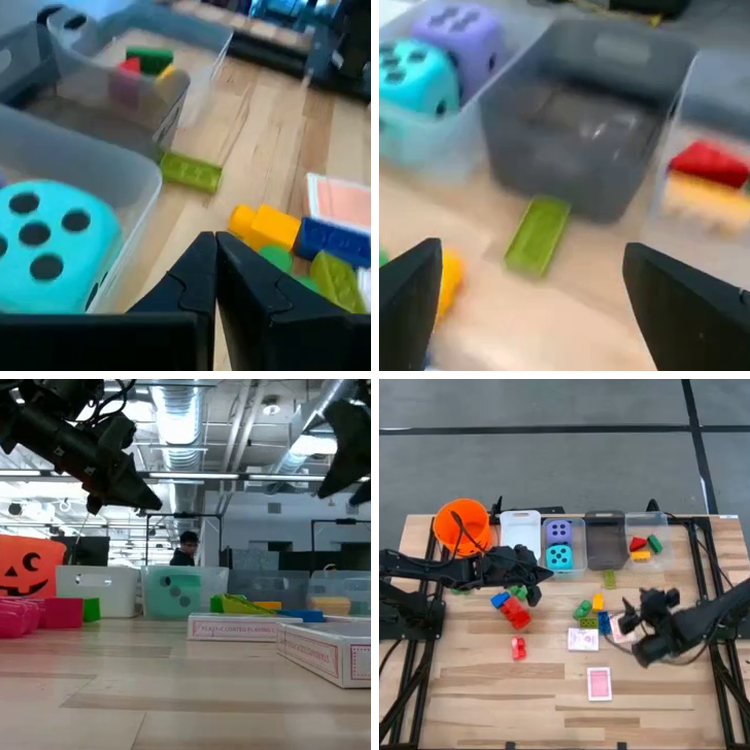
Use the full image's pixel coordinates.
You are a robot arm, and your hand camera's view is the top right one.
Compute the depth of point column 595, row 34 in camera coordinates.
16.0 in.
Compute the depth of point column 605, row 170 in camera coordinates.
10.5 in.
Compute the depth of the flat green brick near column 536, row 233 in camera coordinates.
11.6 in.
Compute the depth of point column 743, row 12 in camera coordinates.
109.8 in.
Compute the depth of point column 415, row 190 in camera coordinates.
12.6 in.
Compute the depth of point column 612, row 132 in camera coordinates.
15.9 in.
